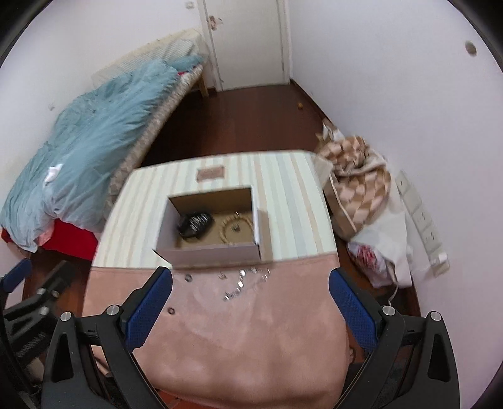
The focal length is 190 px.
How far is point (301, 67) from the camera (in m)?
1.548
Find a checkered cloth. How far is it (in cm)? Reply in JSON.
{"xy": [357, 189], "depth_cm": 71.6}
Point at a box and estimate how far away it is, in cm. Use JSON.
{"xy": [208, 250], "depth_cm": 30.0}
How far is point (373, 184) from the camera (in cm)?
66.4
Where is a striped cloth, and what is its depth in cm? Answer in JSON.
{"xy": [287, 181], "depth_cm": 44.9}
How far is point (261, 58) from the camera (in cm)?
174.6
